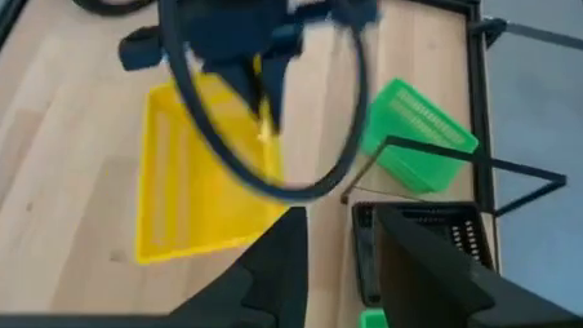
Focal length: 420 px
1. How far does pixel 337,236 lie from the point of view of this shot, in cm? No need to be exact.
Measured from the camera, pixel 337,236 is 56cm away.
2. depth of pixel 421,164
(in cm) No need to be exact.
Looking through the camera, pixel 421,164 is about 62cm away.
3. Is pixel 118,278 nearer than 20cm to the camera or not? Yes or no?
No.
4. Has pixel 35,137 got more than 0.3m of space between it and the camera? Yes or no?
Yes.
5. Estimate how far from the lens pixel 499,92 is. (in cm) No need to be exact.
In this image, the depth of pixel 499,92 is roughly 171cm.
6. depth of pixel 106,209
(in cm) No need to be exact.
The z-distance from the camera to pixel 106,209 is 53cm.
